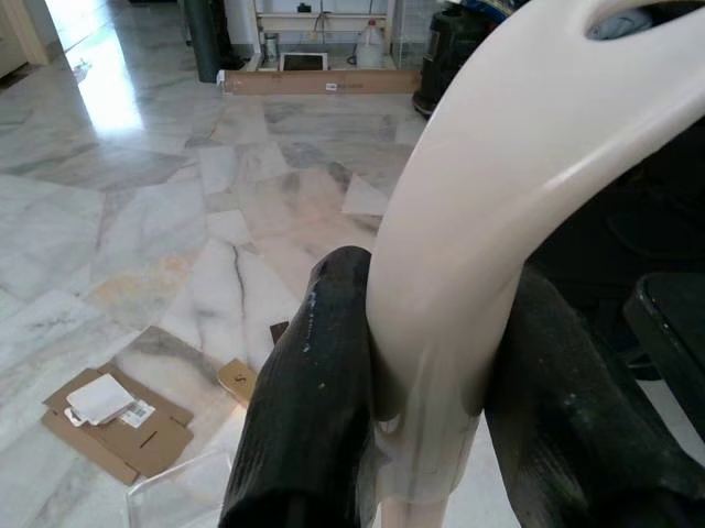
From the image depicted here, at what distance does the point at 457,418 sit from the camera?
75 mm

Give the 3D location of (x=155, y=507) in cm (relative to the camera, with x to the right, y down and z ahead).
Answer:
(-31.2, 39.7, 69.7)

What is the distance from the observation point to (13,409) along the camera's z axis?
0.824 metres

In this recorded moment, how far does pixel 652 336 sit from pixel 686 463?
1.843ft

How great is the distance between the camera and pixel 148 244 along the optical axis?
1.187 m

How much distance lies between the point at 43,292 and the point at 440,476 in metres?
1.222

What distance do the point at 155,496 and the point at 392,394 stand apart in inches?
31.71

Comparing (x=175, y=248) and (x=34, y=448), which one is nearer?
(x=34, y=448)

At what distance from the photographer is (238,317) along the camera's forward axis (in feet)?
3.273

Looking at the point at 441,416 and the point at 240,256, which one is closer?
the point at 441,416

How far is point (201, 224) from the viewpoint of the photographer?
125.6 cm

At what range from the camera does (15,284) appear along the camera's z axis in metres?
1.069

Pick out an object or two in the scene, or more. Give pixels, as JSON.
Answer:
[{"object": "long brown box", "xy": [318, 80]}]

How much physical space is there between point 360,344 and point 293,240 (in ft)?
3.797

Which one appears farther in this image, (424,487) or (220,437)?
(220,437)

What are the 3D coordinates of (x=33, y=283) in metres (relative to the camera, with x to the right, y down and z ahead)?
(-0.778, 0.062, 1.073)

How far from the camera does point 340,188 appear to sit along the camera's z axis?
1413 mm

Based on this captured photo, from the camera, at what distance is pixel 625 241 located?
86.7cm
